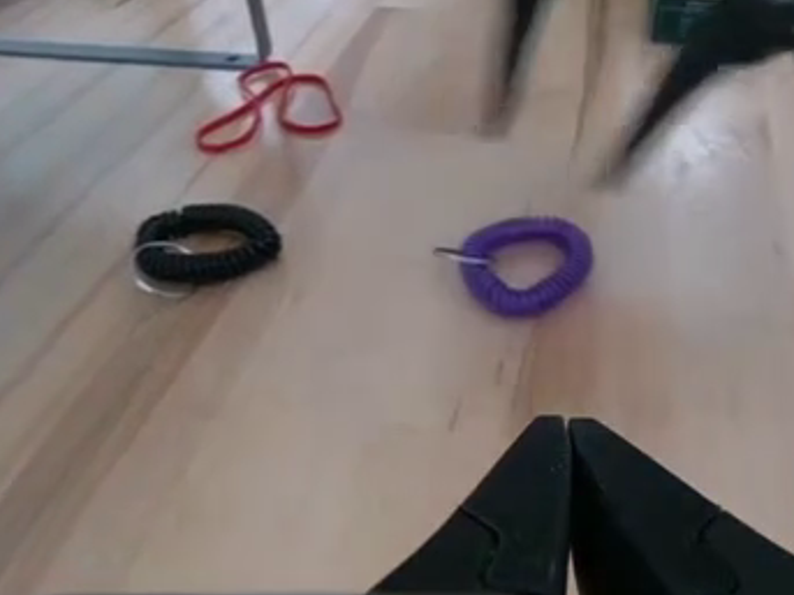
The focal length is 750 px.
<question>How wide do my fingers need to spread to hold the black coil at x=184, y=269 (inches)?</question>
<answer>2.1 inches</answer>
<question>What is the depth value of the purple coil at x=533, y=299 (inches)?</question>
<answer>10.6 inches</answer>
